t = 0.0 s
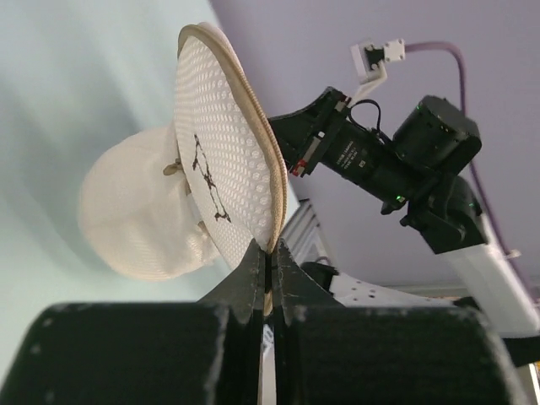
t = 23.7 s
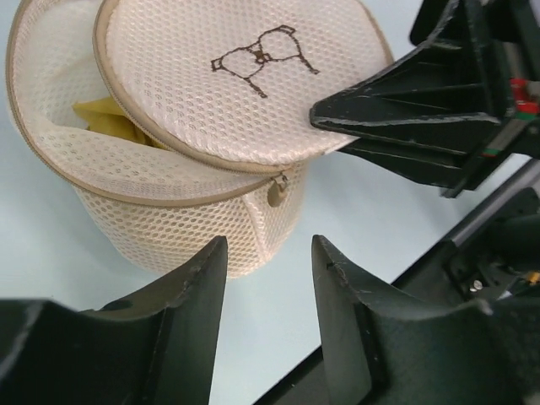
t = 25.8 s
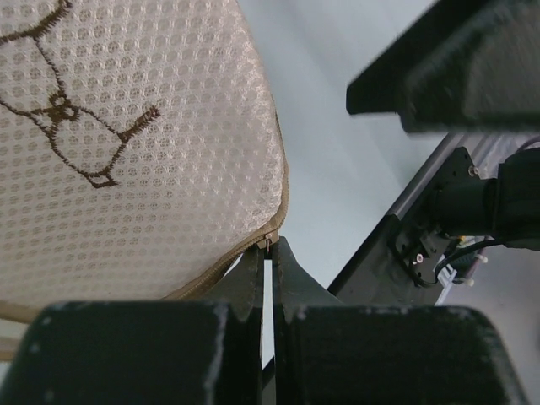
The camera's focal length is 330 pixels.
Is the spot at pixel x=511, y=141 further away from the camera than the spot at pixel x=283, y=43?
Yes.
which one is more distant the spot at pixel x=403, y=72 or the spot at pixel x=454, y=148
spot at pixel x=454, y=148
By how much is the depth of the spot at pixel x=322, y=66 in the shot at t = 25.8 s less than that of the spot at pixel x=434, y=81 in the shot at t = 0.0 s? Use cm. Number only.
29
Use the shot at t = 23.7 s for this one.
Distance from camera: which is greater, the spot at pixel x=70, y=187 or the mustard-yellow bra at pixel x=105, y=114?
spot at pixel x=70, y=187
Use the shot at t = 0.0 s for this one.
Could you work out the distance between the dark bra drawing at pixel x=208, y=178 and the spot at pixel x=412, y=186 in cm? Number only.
25
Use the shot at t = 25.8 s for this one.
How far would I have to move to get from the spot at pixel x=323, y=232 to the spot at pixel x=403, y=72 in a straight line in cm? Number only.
19
